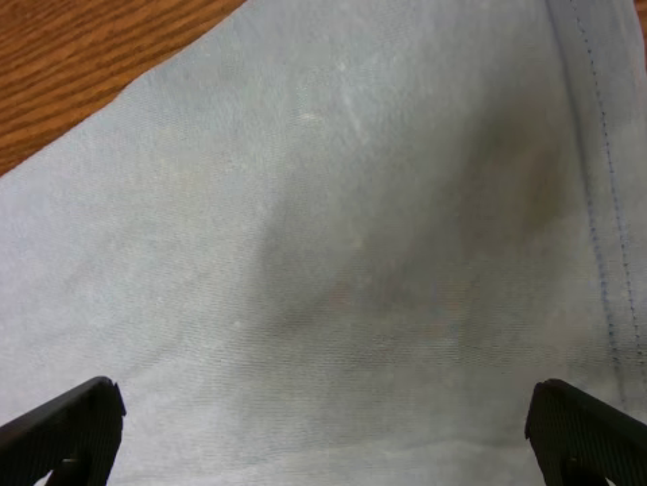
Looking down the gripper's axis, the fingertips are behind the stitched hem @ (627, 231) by 4.4 centimetres.
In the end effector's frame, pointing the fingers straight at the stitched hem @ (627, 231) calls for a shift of 8.7 centimetres to the right and 2.2 centimetres up.
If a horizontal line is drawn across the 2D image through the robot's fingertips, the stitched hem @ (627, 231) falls above it.
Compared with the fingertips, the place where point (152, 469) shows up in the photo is lower.
